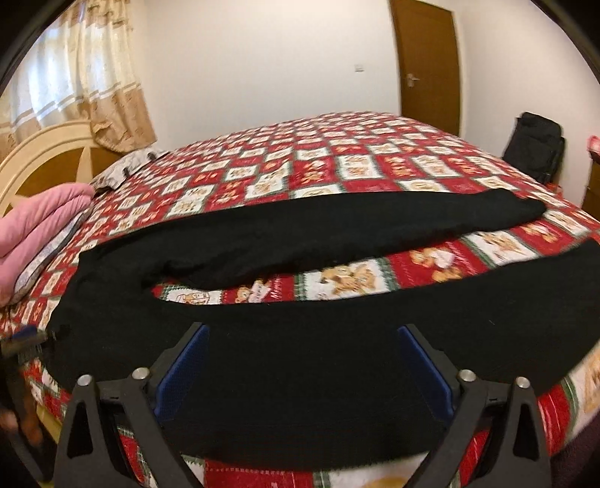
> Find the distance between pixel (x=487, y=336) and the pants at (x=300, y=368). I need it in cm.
I'd say 14.6 cm.
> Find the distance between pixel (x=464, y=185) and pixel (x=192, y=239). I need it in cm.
I'd say 49.3 cm.
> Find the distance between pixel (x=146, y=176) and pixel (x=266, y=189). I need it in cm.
I'd say 76.1 cm.
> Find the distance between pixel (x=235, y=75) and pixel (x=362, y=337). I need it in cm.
I'd say 234.4 cm.
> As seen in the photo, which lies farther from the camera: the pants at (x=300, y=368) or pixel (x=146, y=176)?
Pixel (x=146, y=176) is further.
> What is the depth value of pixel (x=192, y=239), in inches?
Around 12.4 in.
